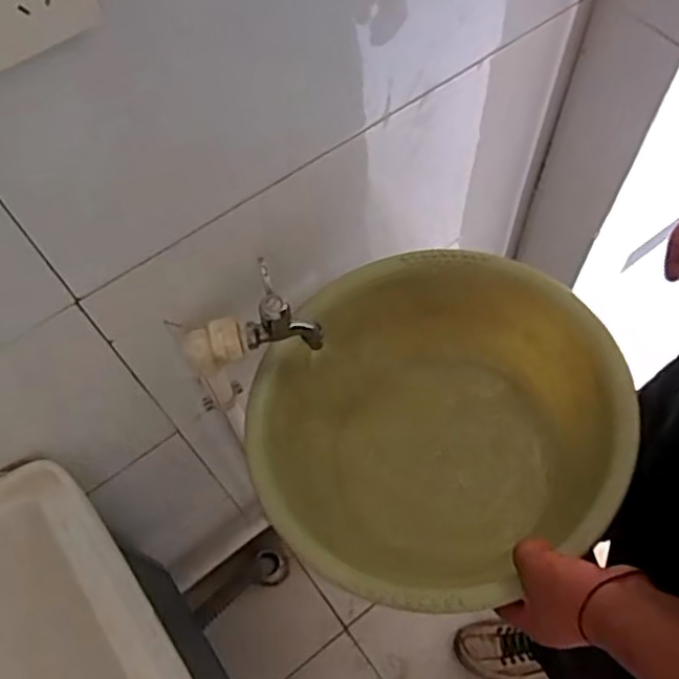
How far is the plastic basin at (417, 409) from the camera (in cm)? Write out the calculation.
Endpoints: (244, 431), (639, 431)
True size ~ 40.5 cm
Apparent size = 639 - 244 = 395 px
Focal length ~ 660 px
Depth = focal length * true size / apparent size = 660 * 40.5 / 395 = 67.7 cm
